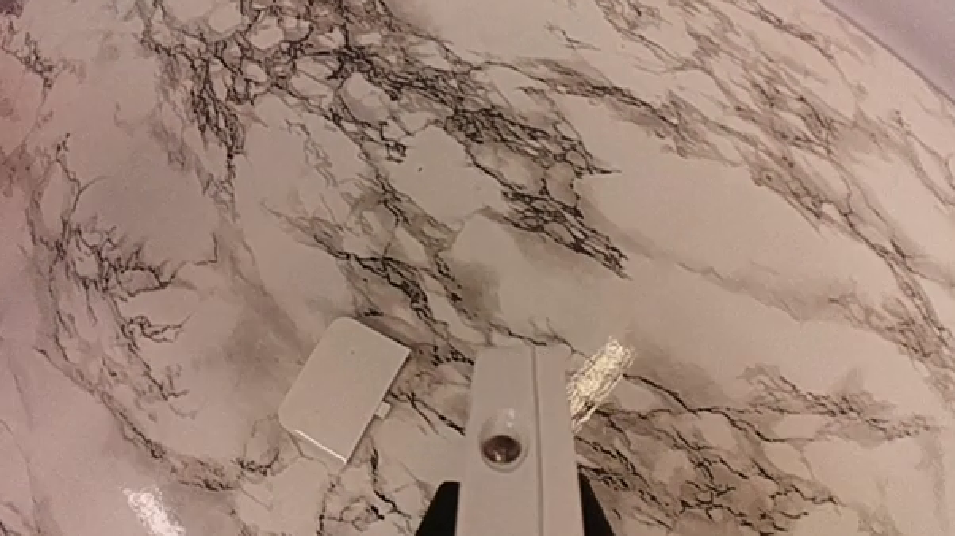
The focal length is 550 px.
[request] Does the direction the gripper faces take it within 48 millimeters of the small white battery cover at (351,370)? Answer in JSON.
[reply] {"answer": false}
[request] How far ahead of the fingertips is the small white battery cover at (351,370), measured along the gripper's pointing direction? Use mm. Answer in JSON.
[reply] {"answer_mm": 100}
